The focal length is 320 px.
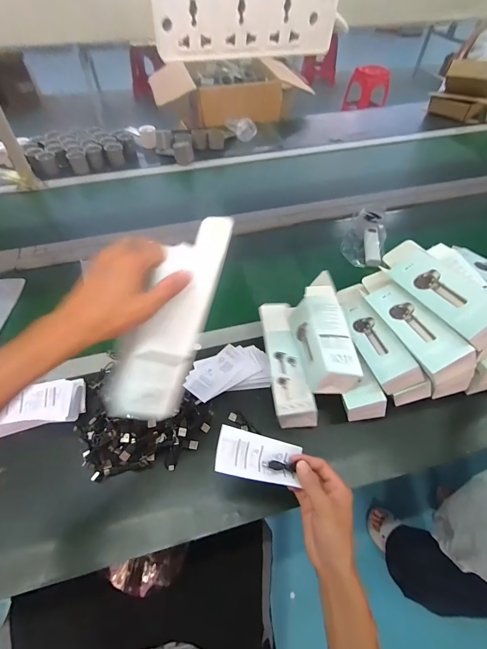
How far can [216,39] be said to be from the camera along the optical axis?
287 millimetres

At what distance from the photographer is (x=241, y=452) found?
0.383m

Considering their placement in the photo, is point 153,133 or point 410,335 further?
point 153,133

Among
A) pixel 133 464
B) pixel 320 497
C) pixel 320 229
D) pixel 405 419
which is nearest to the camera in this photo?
pixel 320 497

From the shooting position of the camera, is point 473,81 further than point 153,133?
Yes

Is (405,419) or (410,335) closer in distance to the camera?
(410,335)

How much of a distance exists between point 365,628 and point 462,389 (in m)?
0.405

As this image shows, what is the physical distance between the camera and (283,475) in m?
0.390

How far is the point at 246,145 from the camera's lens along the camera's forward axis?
1265 millimetres

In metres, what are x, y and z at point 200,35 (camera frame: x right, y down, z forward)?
(-0.037, -0.250, 0.282)

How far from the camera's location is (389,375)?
0.479m

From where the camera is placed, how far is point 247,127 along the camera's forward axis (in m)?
1.282

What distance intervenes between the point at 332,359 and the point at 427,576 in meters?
0.837

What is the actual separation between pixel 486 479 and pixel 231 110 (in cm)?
157.8

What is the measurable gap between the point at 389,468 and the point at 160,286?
480mm

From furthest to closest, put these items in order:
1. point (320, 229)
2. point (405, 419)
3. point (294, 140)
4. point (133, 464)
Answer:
1. point (294, 140)
2. point (320, 229)
3. point (405, 419)
4. point (133, 464)

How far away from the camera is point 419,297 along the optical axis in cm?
47.6

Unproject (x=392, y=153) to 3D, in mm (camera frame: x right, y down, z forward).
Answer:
(583, -667, 1279)

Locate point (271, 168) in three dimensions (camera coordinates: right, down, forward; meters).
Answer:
(0.104, -0.588, 1.221)

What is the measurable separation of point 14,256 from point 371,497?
4.770 feet

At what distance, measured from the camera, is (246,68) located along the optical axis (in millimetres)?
1583

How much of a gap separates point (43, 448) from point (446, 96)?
76.03 inches

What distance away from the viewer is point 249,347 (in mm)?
597
